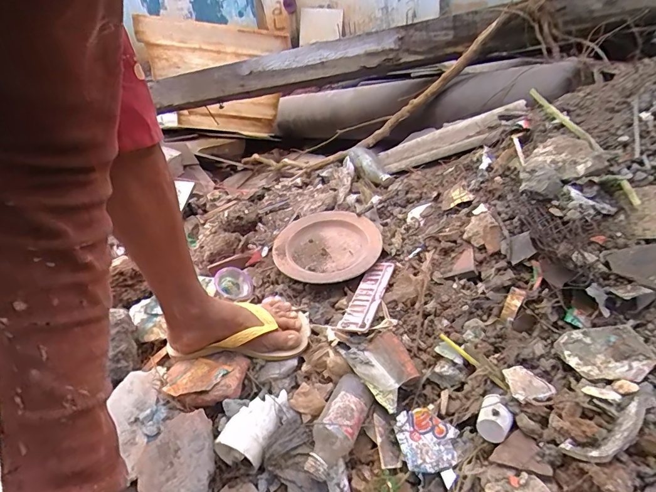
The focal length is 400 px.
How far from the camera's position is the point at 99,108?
0.846 ft

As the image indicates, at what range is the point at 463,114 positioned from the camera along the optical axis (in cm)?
91.3

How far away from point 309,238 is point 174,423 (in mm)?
384

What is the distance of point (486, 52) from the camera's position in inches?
41.58

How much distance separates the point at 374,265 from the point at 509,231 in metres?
0.224

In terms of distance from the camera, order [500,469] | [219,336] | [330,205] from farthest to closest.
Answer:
[330,205] > [219,336] > [500,469]

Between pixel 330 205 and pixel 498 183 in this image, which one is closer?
pixel 498 183

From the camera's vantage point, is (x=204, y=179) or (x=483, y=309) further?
(x=204, y=179)

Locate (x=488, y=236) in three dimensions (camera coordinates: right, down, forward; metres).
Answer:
(0.229, -0.013, 0.566)

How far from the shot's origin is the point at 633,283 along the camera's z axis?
1.380 feet

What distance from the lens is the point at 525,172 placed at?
0.523 m

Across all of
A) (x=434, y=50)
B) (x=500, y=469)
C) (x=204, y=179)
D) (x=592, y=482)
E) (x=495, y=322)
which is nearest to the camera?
(x=592, y=482)

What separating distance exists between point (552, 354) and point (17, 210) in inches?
20.87

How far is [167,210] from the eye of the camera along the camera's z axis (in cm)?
50.7

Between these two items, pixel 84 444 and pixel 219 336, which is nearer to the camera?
pixel 84 444

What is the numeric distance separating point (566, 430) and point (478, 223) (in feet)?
0.954

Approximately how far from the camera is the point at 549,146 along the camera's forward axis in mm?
525

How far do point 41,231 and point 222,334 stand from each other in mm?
385

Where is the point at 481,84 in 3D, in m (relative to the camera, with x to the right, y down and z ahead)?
(0.368, -0.388, 0.954)

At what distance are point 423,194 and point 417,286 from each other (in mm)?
300

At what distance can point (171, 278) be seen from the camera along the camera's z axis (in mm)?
566

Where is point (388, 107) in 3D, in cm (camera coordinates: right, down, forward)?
(17.2, -39.4, 113.2)

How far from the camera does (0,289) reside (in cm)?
24.8
